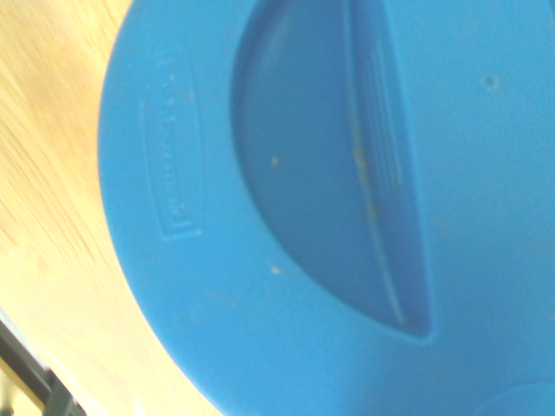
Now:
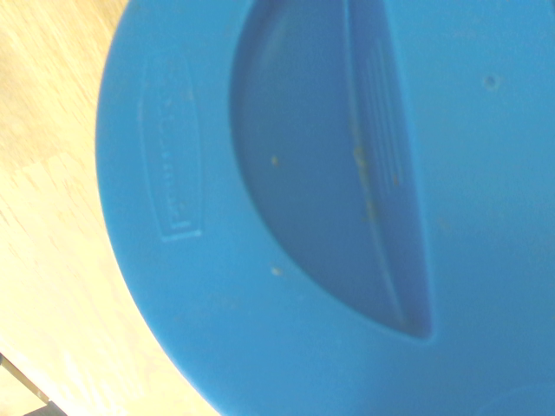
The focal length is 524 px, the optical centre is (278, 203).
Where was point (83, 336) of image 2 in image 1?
[155, 388]
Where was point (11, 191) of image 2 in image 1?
[100, 234]
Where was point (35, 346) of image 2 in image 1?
[108, 399]
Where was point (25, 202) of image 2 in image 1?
[112, 244]
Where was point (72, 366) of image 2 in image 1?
out of view
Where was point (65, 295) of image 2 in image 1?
[141, 341]
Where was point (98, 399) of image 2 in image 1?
out of view
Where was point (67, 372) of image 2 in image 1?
out of view
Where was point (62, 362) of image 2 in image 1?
out of view
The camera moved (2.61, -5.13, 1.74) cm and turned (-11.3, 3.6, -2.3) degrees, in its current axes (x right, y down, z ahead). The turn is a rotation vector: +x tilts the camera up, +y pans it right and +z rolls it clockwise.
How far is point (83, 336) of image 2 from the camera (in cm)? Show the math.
Match in image 1: (155, 388)
Lens distortion: small
With the camera's turn undone = (155, 388) rotated by (11.3, -3.6, 2.3) degrees = (121, 275)
Disparity in y = 275 − 336 = -61 px
Pixels from centre = 275 − 203 = 72 px
Depth = (focal length × move down − pixels from centre × move ahead) ÷ disparity = (524 × (-5.13) − 72 × 1.74) ÷ (-61) = (-2688.12 − 125.28) ÷ (-61) = -2813.4 ÷ (-61) = 46.1 cm
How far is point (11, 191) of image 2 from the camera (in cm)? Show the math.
Match in image 1: (100, 234)
Lens distortion: small
With the camera's turn undone = (100, 234) rotated by (11.3, -3.6, 2.3) degrees = (61, 122)
Disparity in y = 122 − 191 = -69 px
Pixels from centre = 122 − 203 = -81 px
Depth = (focal length × move down − pixels from centre × move ahead) ÷ disparity = (524 × (-5.13) − (-81) × 1.74) ÷ (-69) = (-2688.12 − (-140.94)) ÷ (-69) = -2547.18 ÷ (-69) = 36.9 cm
